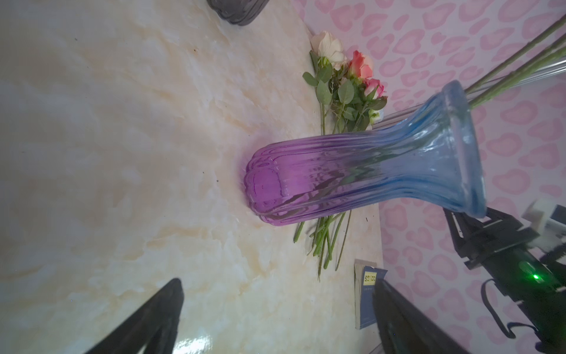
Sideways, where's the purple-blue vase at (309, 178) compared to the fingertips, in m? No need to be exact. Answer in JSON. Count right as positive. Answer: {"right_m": 0.04}
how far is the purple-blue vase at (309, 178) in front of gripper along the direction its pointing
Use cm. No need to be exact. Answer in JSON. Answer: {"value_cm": 12}
